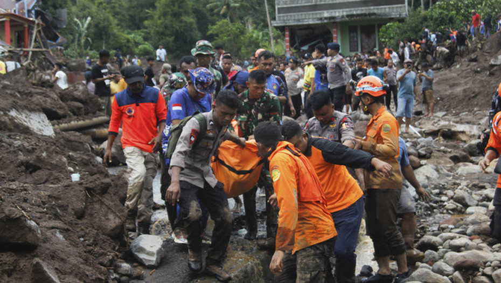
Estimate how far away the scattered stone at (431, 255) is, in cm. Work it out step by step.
Edge pixels: (423, 258), (439, 258)
Real span ≈ 19.3 cm
Span in pixels = 439 - 423 = 16 px
Focal length ≈ 450 px
Distance = focal length × real span / span in pixels = 450 × 19.3 / 16 = 542.8 cm
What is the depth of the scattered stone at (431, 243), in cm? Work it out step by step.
Edge pixels: (416, 244), (443, 242)
Real span ≈ 34.6 cm
Span in pixels = √((443 - 416)² + (244 - 242)²) = 27 px
Distance = focal length × real span / span in pixels = 450 × 34.6 / 27 = 576.7 cm
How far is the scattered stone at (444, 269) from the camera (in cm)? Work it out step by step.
Edge pixels: (433, 264), (453, 273)
Real span ≈ 23.4 cm
Span in pixels = √((453 - 433)² + (273 - 264)²) = 22 px
Distance = focal length × real span / span in pixels = 450 × 23.4 / 22 = 478.6 cm
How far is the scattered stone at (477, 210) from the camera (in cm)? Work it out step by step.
Edge pixels: (466, 210), (487, 210)
Real span ≈ 33.4 cm
Span in pixels = 487 - 466 = 21 px
Distance = focal length × real span / span in pixels = 450 × 33.4 / 21 = 715.7 cm
